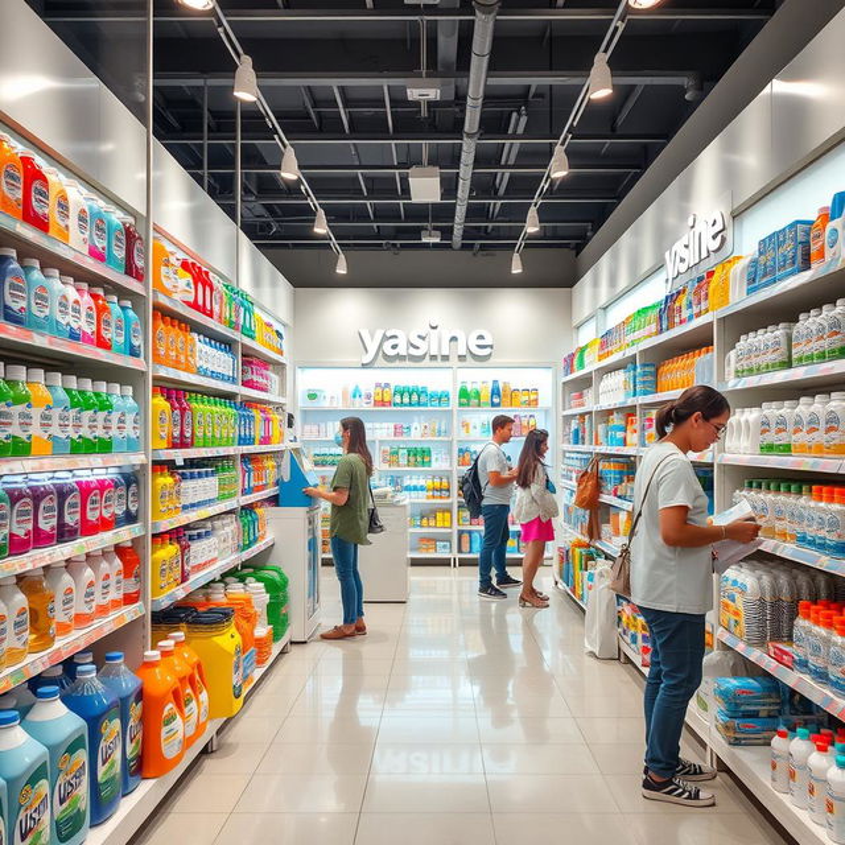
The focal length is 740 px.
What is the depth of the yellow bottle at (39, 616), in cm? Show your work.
Edges: (34, 570), (46, 649)
Real span ~ 27.9 cm
Span in pixels = sqrt((46 - 34)**2 + (649 - 570)**2) = 80 px
Distance from the camera = focal length * real span / span in pixels = 740 * 27.9 / 80 = 258.1 cm
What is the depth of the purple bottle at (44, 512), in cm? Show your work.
Edges: (41, 478), (47, 547)
Real span ~ 24.0 cm
Span in pixels = sqrt((47 - 41)**2 + (547 - 478)**2) = 69 px
Distance from the camera = focal length * real span / span in pixels = 740 * 24.0 / 69 = 257.4 cm
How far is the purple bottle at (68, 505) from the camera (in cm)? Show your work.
Edges: (66, 477), (70, 540)
Real span ~ 23.5 cm
Span in pixels = sqrt((70 - 66)**2 + (540 - 477)**2) = 63 px
Distance from the camera = focal length * real span / span in pixels = 740 * 23.5 / 63 = 276.0 cm
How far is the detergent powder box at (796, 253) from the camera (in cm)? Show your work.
Edges: (794, 221), (793, 275)
Real span ~ 22.7 cm
Span in pixels = sqrt((794 - 793)**2 + (275 - 221)**2) = 54 px
Distance from the camera = focal length * real span / span in pixels = 740 * 22.7 / 54 = 311.1 cm
